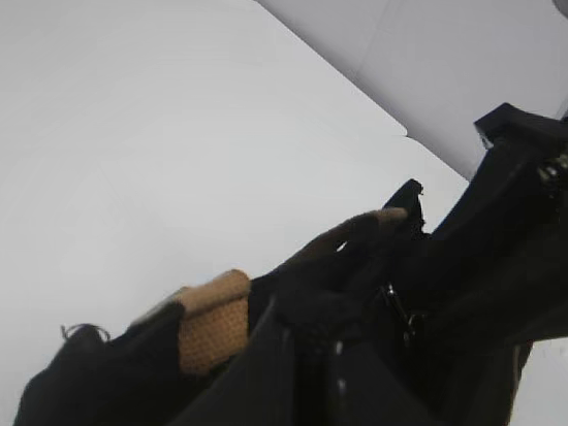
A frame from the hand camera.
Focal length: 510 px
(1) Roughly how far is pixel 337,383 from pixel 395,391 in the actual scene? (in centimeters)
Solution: Around 0.9cm.
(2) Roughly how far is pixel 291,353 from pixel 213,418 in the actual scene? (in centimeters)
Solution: Around 2.2cm.
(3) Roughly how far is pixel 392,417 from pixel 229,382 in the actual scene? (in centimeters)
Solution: Around 2.5cm.
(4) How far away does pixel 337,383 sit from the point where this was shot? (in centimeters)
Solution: 8.0cm or so.
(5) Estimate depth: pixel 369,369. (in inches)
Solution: Estimated at 3.3in.
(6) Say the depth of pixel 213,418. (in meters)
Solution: Somewhere near 0.070m.
